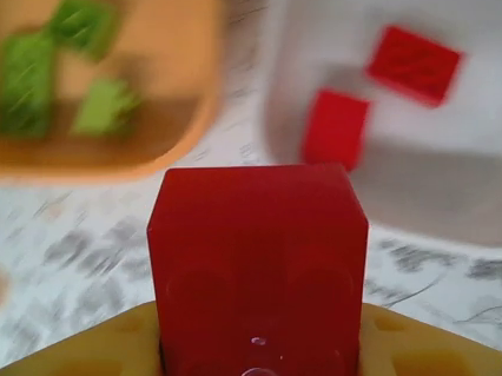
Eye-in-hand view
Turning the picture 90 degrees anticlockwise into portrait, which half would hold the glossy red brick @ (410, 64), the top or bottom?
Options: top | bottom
top
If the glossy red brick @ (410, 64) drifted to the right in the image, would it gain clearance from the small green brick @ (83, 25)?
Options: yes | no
yes
